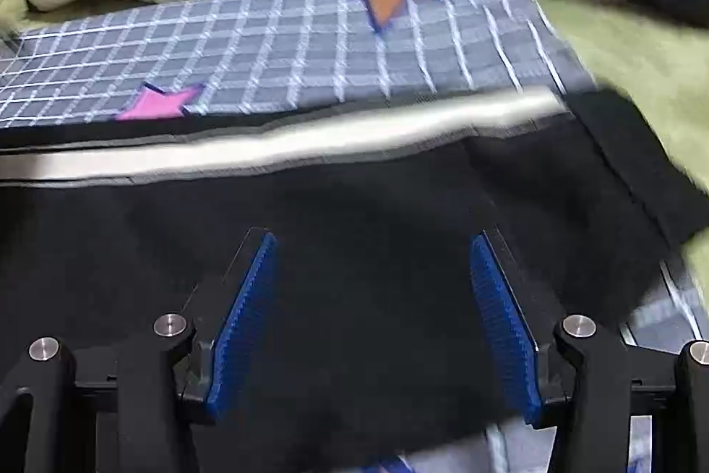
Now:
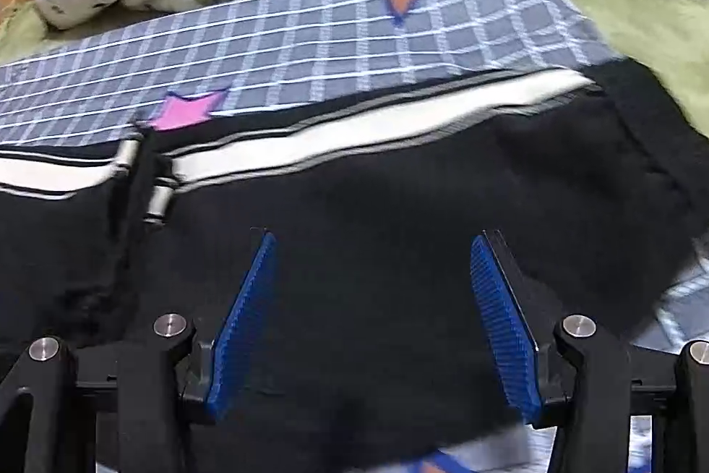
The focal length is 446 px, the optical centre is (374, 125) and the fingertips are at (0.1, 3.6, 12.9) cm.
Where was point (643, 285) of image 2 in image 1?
[609, 306]
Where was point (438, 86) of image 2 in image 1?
[415, 101]
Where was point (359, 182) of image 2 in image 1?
[331, 189]
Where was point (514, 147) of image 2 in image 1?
[489, 169]
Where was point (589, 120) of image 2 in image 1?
[566, 146]
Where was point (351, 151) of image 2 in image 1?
[324, 159]
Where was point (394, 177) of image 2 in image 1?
[366, 188]
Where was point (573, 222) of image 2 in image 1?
[545, 242]
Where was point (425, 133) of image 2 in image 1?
[400, 147]
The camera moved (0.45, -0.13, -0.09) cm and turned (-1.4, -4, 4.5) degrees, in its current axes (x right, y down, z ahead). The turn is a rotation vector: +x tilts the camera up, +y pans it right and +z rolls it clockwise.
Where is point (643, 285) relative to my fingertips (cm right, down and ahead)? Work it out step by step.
In image 1: (609, 306)
Lens distortion: too large to triangulate
Estimated depth ≈ 17.3 cm
Right of the camera ≈ 12.7 cm
Down from the camera ≈ 7.5 cm
From the fingertips = (right, down, depth) - fingertips = (12.7, 7.5, 17.3) - (0.1, 3.6, 12.9) = (12.6, 3.9, 4.4) cm
If I closed now, would that point be between the fingertips? no
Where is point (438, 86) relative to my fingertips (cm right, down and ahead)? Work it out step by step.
In image 1: (415, 101)
Lens distortion: small
With the camera's turn undone = (415, 101) rotated by (1.4, 4, -4.5) degrees = (444, 85)
Shift in x = 444 - 438 = 6 px, too small to triangulate
Estimated depth ≈ 33.2 cm
Right of the camera = (x - centre x) × depth / focal length = (438 - 374) × 33.2 / 446 = 4.8 cm
Down from the camera = (y - centre y) × depth / focal length = (86 - 125) × 33.2 / 446 = -2.9 cm
From the fingertips = (right, down, depth) - fingertips = (4.8, -2.9, 33.2) - (0.1, 3.6, 12.9) = (4.7, -6.5, 20.3) cm
If I closed now, would that point be between the fingertips? no
